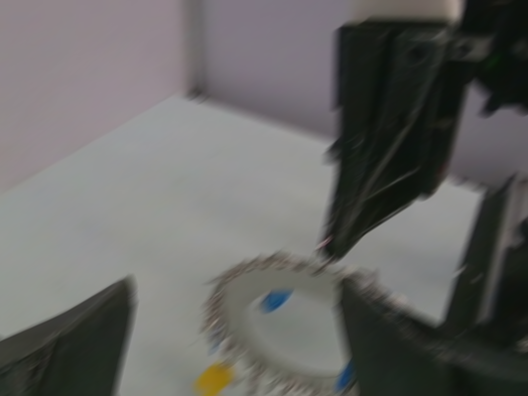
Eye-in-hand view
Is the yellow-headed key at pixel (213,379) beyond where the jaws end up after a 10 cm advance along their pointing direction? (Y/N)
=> N
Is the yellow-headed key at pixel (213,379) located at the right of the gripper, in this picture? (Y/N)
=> N
